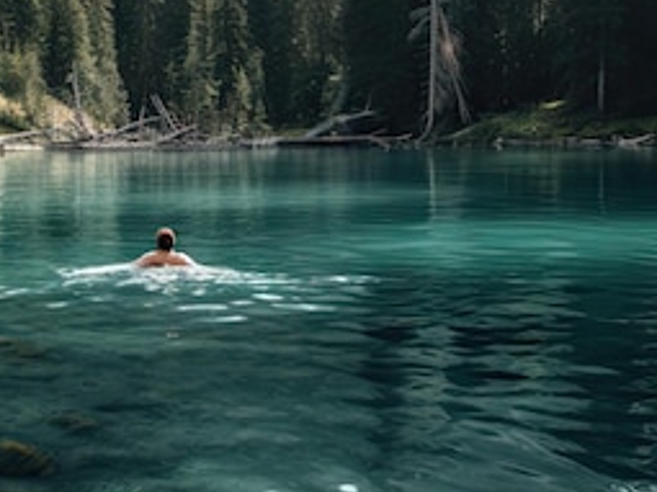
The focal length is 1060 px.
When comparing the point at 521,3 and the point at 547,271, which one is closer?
the point at 547,271

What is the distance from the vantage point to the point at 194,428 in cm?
813

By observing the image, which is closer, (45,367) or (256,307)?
(45,367)

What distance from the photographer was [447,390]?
373 inches

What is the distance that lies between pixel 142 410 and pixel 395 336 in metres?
3.95

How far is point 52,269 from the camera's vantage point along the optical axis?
1674cm

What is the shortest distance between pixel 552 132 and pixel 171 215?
140 feet

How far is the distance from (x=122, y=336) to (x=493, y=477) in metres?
5.64

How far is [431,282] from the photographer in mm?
15670

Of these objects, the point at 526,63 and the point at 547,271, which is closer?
the point at 547,271

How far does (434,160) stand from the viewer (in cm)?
5094

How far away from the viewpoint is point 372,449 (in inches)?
305

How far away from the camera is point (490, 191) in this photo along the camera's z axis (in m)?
31.5

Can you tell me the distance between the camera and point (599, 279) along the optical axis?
15964 millimetres

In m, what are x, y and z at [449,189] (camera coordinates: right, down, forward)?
(3.57, -1.75, 33.00)

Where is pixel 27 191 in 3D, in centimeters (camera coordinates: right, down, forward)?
(-1018, -180, 3488)

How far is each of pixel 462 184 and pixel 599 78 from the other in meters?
33.2

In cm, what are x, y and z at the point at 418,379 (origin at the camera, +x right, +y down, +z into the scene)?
(78, 119, 987)

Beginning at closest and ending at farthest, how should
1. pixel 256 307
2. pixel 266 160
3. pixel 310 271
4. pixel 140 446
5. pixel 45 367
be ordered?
pixel 140 446 < pixel 45 367 < pixel 256 307 < pixel 310 271 < pixel 266 160

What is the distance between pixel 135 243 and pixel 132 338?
904 cm

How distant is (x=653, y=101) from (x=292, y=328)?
56.8 m

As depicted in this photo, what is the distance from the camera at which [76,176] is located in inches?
1751

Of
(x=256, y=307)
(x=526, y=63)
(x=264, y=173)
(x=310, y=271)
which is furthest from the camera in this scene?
(x=526, y=63)
